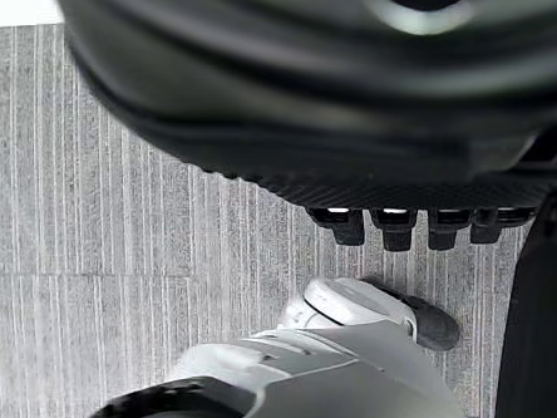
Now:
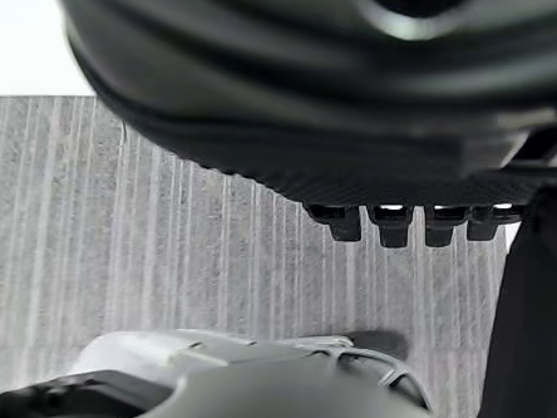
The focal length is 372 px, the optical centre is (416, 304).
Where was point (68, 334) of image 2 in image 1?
[159, 263]
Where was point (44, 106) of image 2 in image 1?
hidden
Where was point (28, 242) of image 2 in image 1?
[114, 176]
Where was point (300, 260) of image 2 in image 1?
hidden
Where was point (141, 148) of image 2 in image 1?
hidden
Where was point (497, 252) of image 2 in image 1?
out of view
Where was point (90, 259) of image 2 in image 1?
[171, 193]
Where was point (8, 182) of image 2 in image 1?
[89, 116]
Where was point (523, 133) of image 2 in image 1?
on the gripper
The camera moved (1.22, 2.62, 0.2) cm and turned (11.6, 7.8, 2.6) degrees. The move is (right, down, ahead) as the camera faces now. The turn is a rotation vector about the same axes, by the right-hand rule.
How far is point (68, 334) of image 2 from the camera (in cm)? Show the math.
Same point in image 1: (159, 263)
Lens distortion: small
Corrected for the turn = (159, 263) rotated by (-11.6, -7.8, -2.6) degrees = (75, 353)
Shift in y = 353 - 334 = 19 px
Pixels from centre = 353 - 304 = 49 px
Depth = (focal length * move down - pixels from centre * move ahead) / shift = (372 * 2.62 - 49 * 0.2) / 19 = (974.64 - 9.8) / 19 = 964.84 / 19 = 50.8 cm
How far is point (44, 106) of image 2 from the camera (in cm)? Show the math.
Same point in image 1: hidden, so can't triangulate
Depth by eye ~ 53.3 cm
